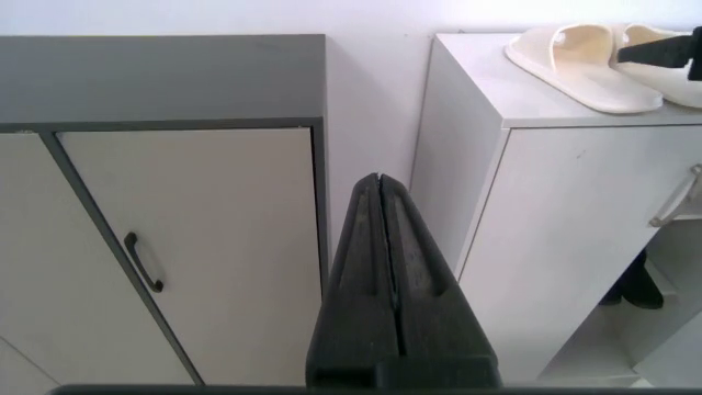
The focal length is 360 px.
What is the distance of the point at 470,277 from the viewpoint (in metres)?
0.459

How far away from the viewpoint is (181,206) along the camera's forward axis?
361 millimetres

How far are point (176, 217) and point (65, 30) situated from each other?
323 mm

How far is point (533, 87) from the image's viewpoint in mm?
361

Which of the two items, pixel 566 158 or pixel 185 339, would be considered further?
pixel 185 339

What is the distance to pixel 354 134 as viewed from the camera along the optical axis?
0.604 metres

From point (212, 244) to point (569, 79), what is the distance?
1.344 feet

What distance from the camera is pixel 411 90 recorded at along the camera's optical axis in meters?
0.556

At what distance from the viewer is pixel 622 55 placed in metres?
0.351

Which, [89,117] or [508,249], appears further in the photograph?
[508,249]

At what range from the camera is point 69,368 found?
0.561 meters

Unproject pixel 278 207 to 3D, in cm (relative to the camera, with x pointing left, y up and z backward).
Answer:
(7.4, -0.6, -37.0)

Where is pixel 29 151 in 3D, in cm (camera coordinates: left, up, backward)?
(28.0, 4.4, -31.1)

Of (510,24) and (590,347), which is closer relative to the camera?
(510,24)

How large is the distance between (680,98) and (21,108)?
23.15 inches

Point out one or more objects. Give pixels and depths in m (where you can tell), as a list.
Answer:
- white cabinet (527, 219): 0.395 m
- metal handle (679, 198): 0.384 m
- grey-topped cabinet (165, 76)

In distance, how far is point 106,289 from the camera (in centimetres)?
43.9

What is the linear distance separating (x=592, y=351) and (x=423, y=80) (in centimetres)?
64.9
